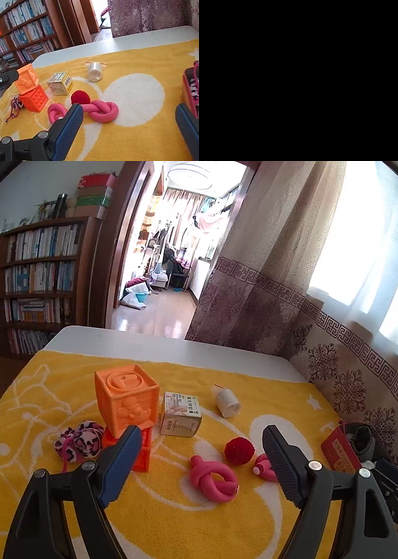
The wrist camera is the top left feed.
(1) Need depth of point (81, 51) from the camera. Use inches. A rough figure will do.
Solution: approx. 23 in
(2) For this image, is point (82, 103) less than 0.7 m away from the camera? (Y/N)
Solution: Y
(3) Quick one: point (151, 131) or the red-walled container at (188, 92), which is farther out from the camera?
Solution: point (151, 131)
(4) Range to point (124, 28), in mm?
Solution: approx. 607 mm
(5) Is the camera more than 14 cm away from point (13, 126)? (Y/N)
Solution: Y
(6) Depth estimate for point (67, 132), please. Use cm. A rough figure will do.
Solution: approx. 9 cm
